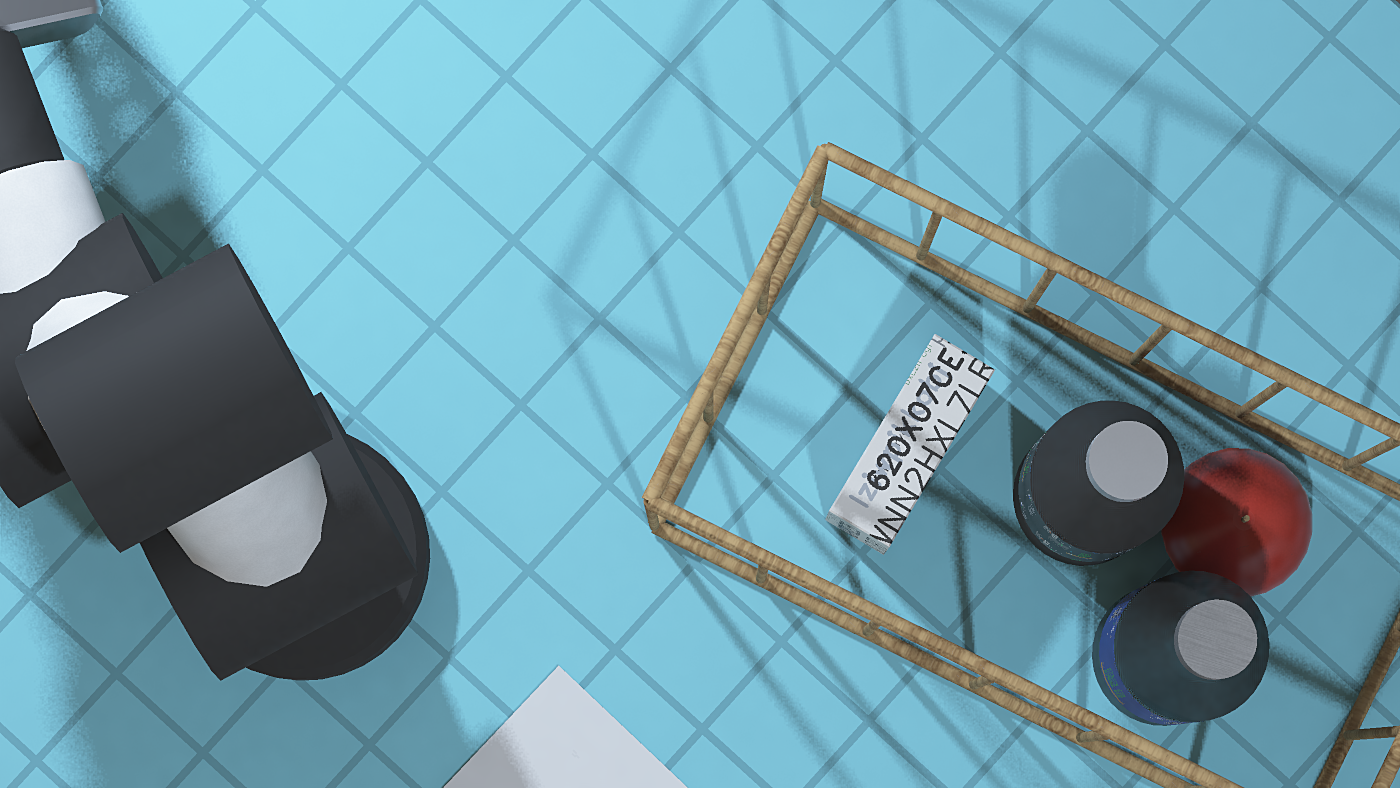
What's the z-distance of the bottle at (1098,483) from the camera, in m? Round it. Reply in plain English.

The camera sees the bottle at (1098,483) at a depth of 1.9 metres.

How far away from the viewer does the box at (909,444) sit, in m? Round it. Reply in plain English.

The camera's distance to the box at (909,444) comes out to 2.0 metres.

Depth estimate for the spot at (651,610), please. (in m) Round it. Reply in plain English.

From the lens, the spot at (651,610) is about 2.1 metres away.

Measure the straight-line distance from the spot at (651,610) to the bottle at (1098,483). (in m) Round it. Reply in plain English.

The distance from the spot at (651,610) to the bottle at (1098,483) is 0.3 metres.

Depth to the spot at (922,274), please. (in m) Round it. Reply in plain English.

Relative to the camera, the spot at (922,274) sits at a depth of 2.1 metres.

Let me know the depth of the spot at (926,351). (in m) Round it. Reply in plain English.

In this image, the depth of the spot at (926,351) is roughly 2.1 metres.

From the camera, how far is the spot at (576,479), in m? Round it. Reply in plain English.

The spot at (576,479) sits 2.1 metres from the camera.

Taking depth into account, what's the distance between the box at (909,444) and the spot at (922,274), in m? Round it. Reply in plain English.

The spot at (922,274) lies at a distance from the box at (909,444) of about 0.1 metres.

